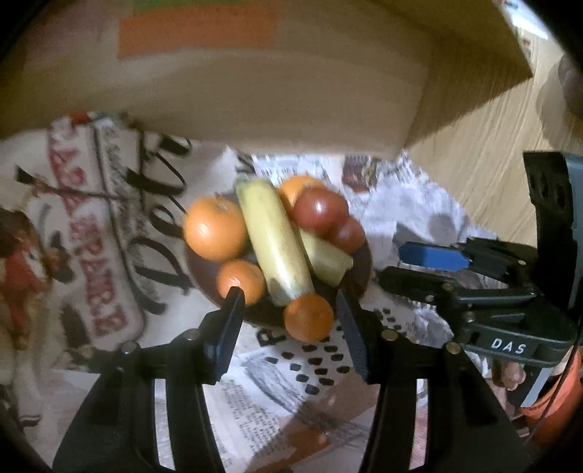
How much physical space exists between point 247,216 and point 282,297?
7.3cm

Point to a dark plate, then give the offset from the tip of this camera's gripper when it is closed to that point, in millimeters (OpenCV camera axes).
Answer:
(202, 270), offset (-79, -3, 55)

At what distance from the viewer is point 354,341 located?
0.280ft

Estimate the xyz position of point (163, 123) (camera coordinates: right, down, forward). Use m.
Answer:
(-0.173, -0.150, 0.237)

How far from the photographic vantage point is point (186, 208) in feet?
0.821

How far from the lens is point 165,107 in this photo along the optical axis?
225mm

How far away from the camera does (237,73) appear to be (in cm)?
23.1

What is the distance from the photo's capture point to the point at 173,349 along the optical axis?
0.214ft

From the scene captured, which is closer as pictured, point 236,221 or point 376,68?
point 236,221

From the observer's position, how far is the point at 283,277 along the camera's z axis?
0.544 feet

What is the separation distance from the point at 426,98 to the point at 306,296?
1.476ft

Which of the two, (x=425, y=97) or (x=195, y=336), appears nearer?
(x=195, y=336)

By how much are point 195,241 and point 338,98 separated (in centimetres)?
30.4

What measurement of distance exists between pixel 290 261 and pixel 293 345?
0.234 feet

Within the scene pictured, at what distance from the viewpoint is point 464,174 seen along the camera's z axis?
0.991 ft

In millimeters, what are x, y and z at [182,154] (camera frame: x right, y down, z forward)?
(-120, -89, 214)

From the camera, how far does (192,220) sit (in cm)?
18.0

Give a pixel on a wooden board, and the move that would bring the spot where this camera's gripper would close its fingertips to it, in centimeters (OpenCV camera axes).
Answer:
(292, 91), offset (0.1, -24.3, 14.6)

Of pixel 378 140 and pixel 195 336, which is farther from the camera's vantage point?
pixel 378 140

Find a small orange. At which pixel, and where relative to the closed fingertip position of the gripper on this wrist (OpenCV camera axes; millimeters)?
[309, 317], offset (12, 20, 9)
